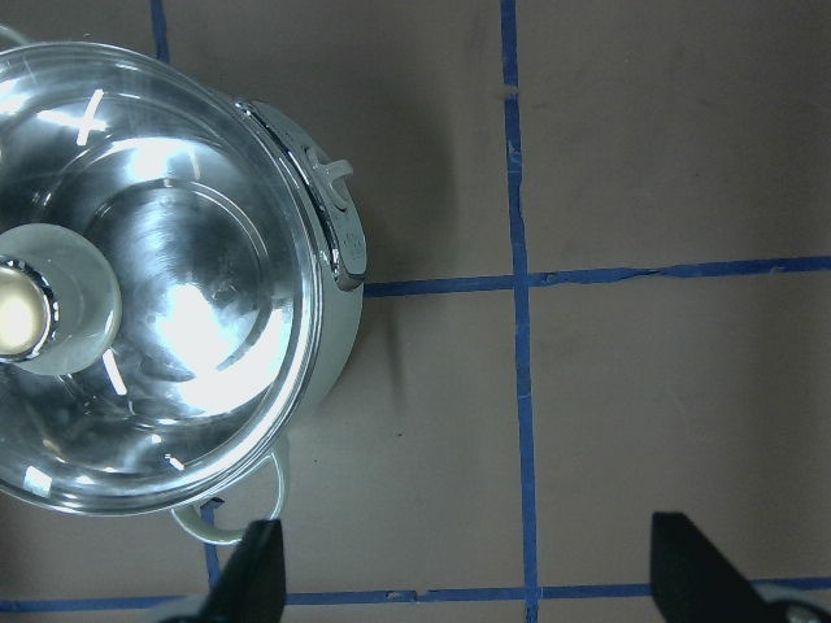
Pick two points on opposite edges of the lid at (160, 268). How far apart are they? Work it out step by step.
True size ≈ 22.5 cm
Opposite edges: (160, 62), (160, 508)
Apparent size = 508 − 62 = 446 px
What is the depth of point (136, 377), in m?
0.376
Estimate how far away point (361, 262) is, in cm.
35.9
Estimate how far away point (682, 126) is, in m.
0.409
